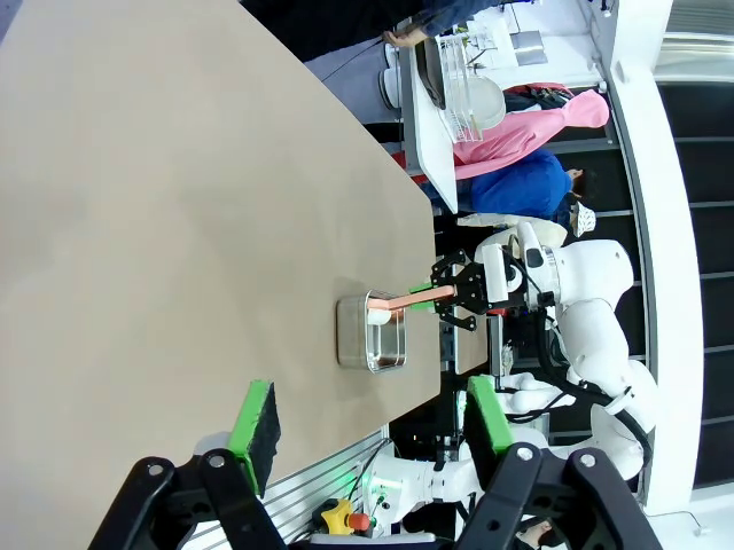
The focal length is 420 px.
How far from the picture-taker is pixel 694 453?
320.6cm

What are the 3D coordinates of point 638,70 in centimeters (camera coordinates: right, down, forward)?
(340.1, -264.4, 394.0)

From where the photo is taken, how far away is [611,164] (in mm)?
4314

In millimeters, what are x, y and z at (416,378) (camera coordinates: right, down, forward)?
(121, 235, 981)

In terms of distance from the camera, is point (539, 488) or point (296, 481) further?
point (296, 481)

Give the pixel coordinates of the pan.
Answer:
(371, 332)

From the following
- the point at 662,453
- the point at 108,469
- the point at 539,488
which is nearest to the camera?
the point at 539,488

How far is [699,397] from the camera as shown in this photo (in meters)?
3.309

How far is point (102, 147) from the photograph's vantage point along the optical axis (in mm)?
278

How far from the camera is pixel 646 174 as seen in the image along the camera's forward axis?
3.836 m

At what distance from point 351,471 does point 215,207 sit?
30.62 inches

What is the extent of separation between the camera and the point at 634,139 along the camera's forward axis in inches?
154.53

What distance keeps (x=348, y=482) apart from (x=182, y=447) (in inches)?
27.31

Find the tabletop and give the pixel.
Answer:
[171, 229]

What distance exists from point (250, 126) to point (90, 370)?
0.334 meters

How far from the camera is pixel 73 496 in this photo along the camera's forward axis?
0.221 metres

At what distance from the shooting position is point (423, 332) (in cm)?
106.7

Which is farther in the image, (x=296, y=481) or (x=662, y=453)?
(x=662, y=453)

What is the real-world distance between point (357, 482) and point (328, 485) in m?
0.143
